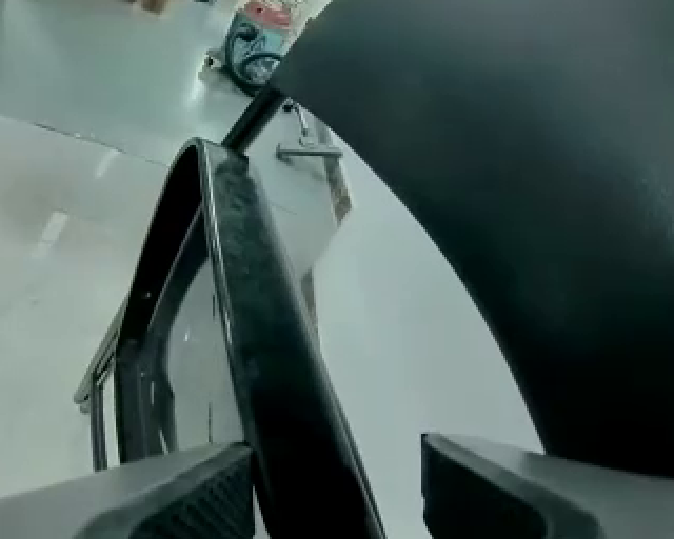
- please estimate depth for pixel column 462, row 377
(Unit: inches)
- 21.1 inches.
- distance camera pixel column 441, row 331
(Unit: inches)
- 23.9 inches.
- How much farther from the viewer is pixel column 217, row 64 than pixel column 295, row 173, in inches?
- 12.1 inches.
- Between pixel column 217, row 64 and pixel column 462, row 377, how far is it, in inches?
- 71.9 inches.
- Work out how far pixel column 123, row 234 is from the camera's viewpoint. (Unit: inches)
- 36.0 inches.
